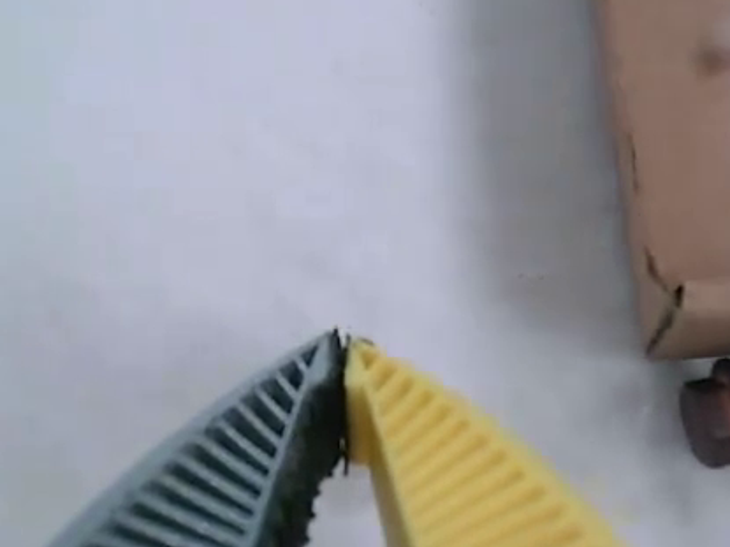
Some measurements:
Operator: Which object has the greater depth, point (x=183, y=482) or point (x=403, y=116)? Answer in JSON.
Robot: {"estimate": "point (x=403, y=116)"}
Operator: I need the actual distance from point (x=34, y=9) to point (x=403, y=116), not the on-screen one. Report lengths in inches. Roughly is fine. Answer in JSON.
Robot: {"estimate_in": 4}
Operator: camera distance: point (x=482, y=500) less than point (x=598, y=465)? Answer in JSON.
Robot: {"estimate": true}
Operator: Can you estimate how far point (x=183, y=482) is from point (x=495, y=167)? Report lengths in inches. Roughly is fine. Answer in JSON.
Robot: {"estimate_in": 4}
Operator: Range to point (x=34, y=9)? Report lengths in inches. Roughly is fine. Answer in JSON.
Robot: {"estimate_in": 8}
Operator: What is the distance between point (x=598, y=465) and point (x=482, y=500), measured point to point? Report lengths in inches. Roughly is fine. Answer in JSON.
Robot: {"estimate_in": 2}
Operator: Camera distance of point (x=495, y=167)? Report lengths in inches. Roughly is fine. Answer in JSON.
Robot: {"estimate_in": 7}
Operator: Say the depth of point (x=350, y=192). Report lengths in inches. Roughly is fine. Answer in JSON.
Robot: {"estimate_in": 7}
